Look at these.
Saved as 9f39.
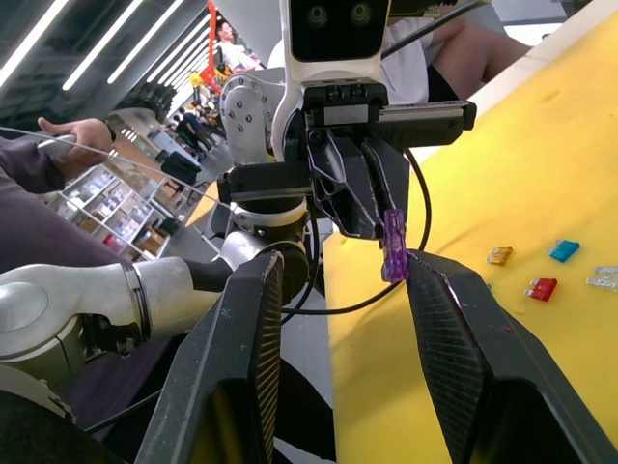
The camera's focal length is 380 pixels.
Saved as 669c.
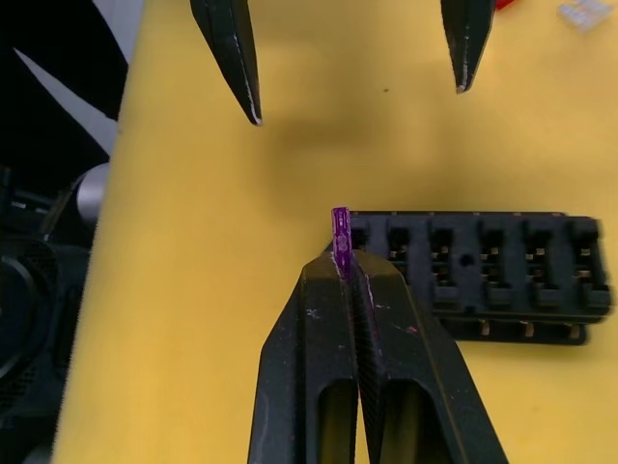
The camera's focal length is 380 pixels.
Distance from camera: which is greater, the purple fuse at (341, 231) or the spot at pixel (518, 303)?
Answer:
spot at pixel (518, 303)
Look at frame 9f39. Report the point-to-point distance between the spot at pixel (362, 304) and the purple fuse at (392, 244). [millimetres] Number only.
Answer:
321
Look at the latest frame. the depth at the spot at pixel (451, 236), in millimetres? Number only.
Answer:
129
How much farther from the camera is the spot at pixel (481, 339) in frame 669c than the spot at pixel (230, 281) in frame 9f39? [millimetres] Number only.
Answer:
59
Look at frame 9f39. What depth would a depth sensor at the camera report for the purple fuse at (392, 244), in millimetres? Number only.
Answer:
94
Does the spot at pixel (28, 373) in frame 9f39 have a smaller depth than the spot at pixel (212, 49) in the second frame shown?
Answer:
No
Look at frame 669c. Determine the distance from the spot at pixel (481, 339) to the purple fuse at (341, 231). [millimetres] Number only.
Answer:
76
